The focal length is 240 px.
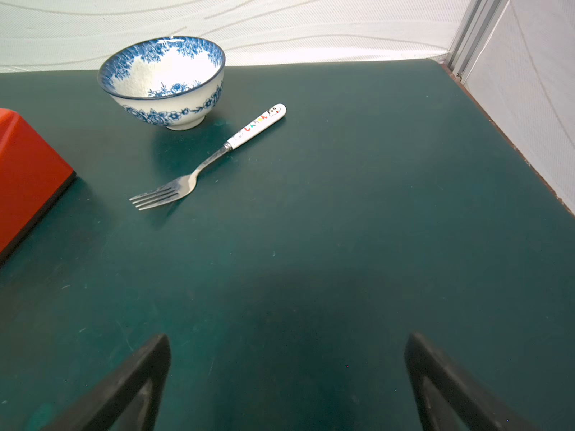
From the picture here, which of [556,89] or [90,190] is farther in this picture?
[556,89]

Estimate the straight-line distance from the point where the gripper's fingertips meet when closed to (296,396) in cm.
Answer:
6.6

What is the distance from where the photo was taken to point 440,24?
14.38 inches

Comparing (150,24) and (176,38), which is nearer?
(176,38)

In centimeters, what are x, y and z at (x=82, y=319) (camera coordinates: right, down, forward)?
(-13.5, 6.4, 16.0)

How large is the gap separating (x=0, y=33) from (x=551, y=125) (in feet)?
2.357

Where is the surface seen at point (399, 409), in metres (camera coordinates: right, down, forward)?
(0.062, 0.100, 0.137)

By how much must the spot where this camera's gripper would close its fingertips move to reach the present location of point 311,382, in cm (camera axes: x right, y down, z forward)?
(1.6, 4.4, 4.7)

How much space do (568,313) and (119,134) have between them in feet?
1.363

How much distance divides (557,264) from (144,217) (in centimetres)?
32.9

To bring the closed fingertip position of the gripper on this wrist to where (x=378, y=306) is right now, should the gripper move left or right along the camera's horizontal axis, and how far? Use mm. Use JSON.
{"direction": "right", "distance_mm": 64}

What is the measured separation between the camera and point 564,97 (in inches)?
9.71

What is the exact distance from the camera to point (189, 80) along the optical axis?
28.0 centimetres

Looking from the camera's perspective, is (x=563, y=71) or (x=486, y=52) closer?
(x=563, y=71)

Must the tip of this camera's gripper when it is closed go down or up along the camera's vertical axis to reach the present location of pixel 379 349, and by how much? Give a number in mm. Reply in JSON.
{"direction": "down", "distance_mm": 31}

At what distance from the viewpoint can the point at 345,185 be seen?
227 millimetres

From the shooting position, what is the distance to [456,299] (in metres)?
0.171

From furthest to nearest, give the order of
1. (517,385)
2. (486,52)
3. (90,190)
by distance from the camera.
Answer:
(486,52) → (90,190) → (517,385)

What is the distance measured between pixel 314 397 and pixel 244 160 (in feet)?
0.623

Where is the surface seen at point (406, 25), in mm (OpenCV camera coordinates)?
(184, -276, 365)

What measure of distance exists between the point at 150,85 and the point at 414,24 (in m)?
0.390

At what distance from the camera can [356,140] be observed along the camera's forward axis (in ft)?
0.860

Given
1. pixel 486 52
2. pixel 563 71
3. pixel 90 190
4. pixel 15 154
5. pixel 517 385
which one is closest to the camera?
pixel 517 385

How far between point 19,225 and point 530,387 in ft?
1.187

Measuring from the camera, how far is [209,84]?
231mm

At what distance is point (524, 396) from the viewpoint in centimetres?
14.1

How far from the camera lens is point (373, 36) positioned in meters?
0.373
